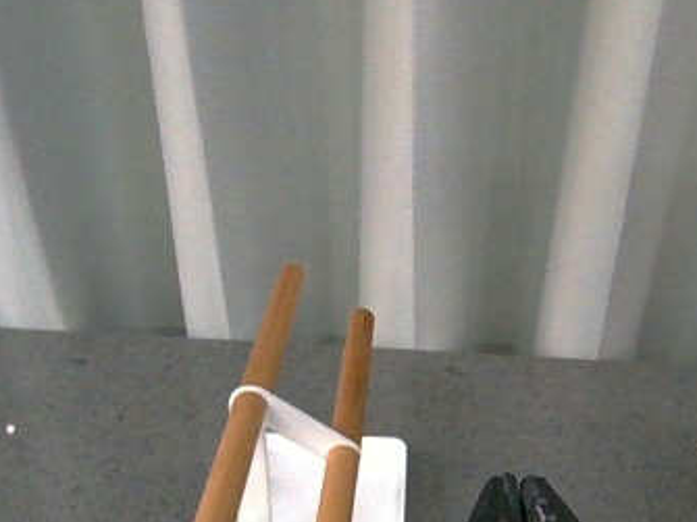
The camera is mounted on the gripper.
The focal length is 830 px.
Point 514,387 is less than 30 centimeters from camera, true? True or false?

False

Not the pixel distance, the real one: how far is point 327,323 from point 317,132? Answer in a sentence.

The actual distance between point 327,323 and point 317,132 is close to 17.2 centimeters.

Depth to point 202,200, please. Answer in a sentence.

From the viewpoint of this photo, point 202,200 is 61.3 centimeters away.

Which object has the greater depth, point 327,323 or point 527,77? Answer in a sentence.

Looking at point 327,323 and point 527,77, the one further back is point 327,323.

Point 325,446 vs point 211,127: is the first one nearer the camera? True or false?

True

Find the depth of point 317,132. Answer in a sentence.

The distance between the camera and point 317,132 comes out to 62.6 centimeters.

